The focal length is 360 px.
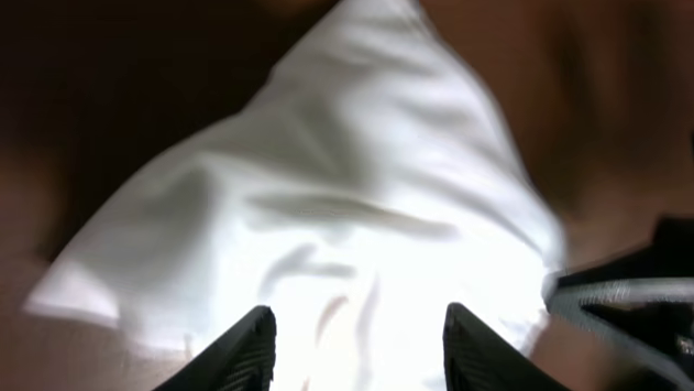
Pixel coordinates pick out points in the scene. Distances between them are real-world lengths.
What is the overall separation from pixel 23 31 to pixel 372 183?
145 millimetres

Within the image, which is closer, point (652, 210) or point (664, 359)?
point (664, 359)

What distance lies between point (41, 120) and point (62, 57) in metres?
0.02

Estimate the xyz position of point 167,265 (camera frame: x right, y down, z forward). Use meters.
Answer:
(-0.071, 0.028, 0.142)

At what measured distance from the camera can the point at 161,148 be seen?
0.14m

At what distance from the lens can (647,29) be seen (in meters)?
0.29

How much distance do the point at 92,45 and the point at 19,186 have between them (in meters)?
0.06

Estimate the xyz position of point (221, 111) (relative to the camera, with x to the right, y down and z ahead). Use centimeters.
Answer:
(-5.4, -3.6, 15.3)

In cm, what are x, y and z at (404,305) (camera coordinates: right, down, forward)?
(3.4, 6.5, 21.0)

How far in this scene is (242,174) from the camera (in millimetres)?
151

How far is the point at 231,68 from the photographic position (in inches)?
5.98

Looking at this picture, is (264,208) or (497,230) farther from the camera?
(497,230)

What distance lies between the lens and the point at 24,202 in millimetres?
128

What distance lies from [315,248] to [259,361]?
0.09 m

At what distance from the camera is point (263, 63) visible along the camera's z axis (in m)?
0.16

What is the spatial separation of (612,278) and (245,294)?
0.18m

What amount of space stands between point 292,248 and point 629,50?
317mm

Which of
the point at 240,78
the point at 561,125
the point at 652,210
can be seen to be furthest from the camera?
the point at 652,210

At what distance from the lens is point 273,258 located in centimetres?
16.3

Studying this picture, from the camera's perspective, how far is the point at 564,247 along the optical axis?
11.31 inches

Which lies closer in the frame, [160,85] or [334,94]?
[160,85]

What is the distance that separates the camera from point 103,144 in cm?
13.5

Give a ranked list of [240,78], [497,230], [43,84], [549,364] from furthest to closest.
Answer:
[549,364] → [497,230] → [240,78] → [43,84]
